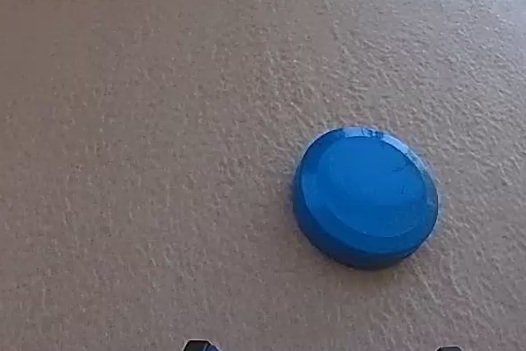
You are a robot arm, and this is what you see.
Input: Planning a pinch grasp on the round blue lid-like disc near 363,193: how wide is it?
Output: 49 mm.
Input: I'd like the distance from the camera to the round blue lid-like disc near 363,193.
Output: 178 mm.
